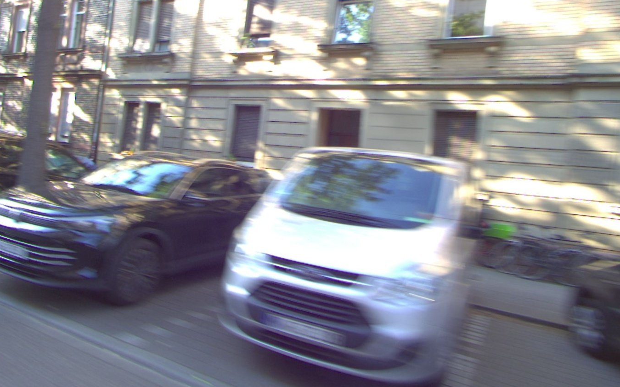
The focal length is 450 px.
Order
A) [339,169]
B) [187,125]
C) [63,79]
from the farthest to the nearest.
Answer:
[63,79]
[187,125]
[339,169]

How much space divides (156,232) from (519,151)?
8.38m

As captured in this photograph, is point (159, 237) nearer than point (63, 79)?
Yes

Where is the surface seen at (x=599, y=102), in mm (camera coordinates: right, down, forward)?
(5858, -1795, 9647)

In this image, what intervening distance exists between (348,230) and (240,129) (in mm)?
10501

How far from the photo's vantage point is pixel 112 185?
18.3 feet

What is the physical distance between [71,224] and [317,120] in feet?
29.0

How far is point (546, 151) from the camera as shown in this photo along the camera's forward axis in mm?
10091

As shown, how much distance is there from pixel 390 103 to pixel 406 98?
0.40m

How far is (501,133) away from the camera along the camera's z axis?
10460mm

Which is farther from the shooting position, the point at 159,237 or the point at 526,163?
the point at 526,163

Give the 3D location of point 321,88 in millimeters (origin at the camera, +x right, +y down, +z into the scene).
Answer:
(291, -2761, 12342)

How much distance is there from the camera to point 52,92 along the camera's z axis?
6712mm

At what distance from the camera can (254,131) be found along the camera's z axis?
13410 mm

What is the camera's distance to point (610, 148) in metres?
9.51

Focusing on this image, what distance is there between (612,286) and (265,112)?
9690 millimetres

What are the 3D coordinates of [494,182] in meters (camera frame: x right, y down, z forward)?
(4.11, -0.23, 10.47)

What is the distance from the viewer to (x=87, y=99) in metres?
16.1

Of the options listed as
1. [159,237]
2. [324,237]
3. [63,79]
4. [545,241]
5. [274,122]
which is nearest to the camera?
[324,237]

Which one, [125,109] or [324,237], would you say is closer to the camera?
[324,237]

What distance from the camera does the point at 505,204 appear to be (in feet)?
34.1

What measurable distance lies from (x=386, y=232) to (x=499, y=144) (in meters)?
7.88

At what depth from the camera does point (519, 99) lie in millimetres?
10352
